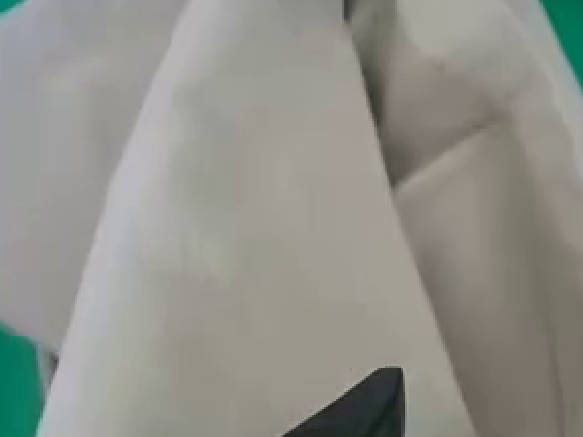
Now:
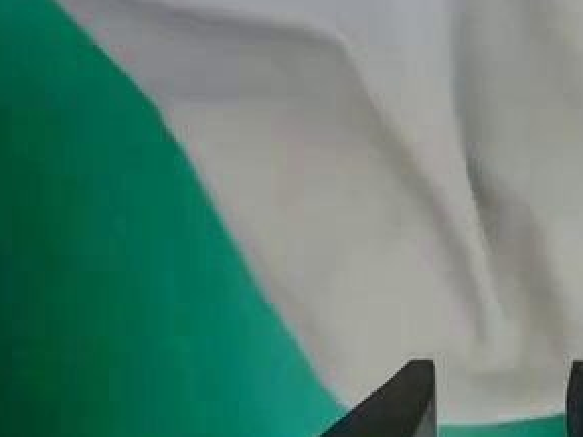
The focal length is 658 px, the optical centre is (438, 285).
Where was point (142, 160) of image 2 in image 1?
out of view
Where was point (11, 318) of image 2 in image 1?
out of view
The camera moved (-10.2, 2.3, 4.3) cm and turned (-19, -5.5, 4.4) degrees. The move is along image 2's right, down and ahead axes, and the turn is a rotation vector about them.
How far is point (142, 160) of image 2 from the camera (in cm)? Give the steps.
Match in image 1: out of view, so can't triangulate
Depth ≈ 26.3 cm
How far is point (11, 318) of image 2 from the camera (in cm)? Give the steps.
Match in image 1: out of view, so can't triangulate
Depth ≈ 27.1 cm
